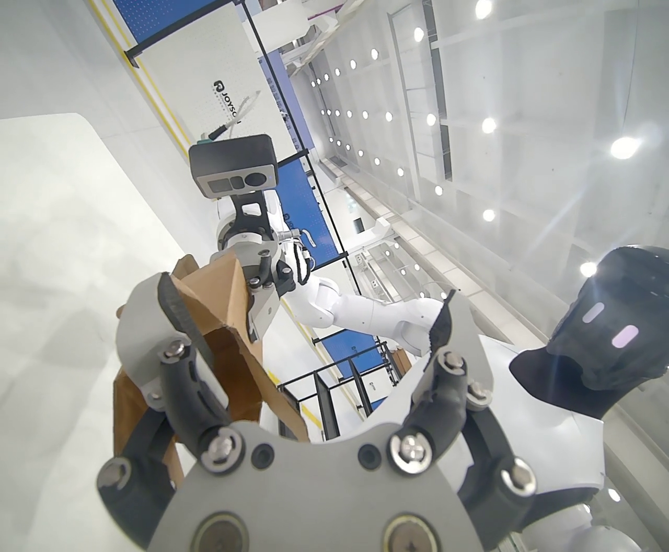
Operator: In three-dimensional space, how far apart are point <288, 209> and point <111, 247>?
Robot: Roughly 2.81 m
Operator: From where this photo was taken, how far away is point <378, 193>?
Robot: Roughly 6.89 m
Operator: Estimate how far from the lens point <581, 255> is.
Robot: Roughly 3.29 m
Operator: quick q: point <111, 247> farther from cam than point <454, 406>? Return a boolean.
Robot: True
